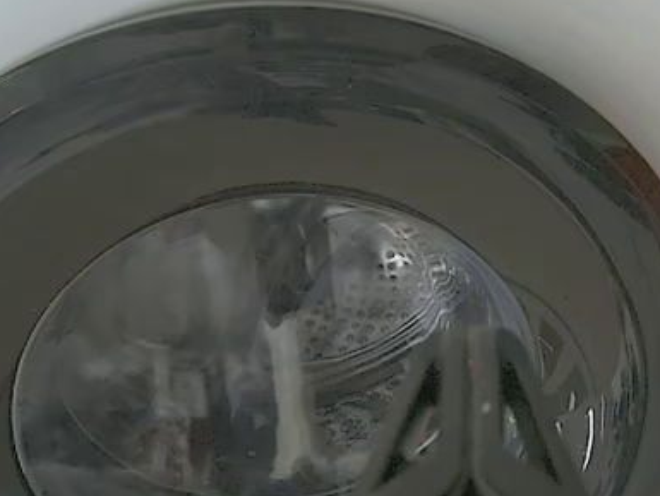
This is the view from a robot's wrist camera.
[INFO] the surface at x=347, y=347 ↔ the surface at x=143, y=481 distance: 5.6 inches
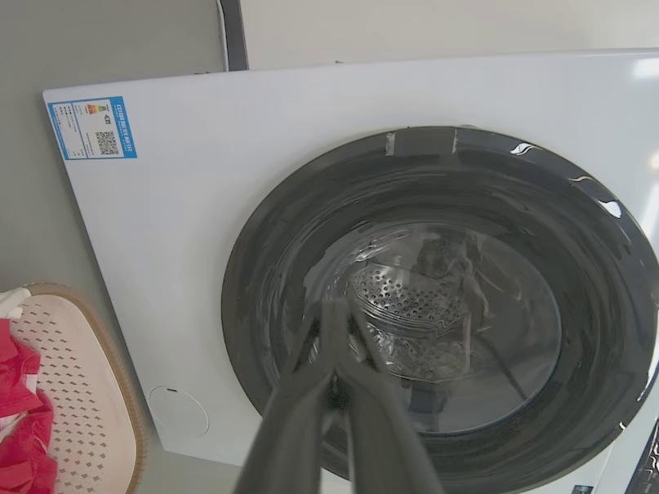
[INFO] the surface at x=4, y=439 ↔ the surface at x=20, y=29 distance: 18.3 inches
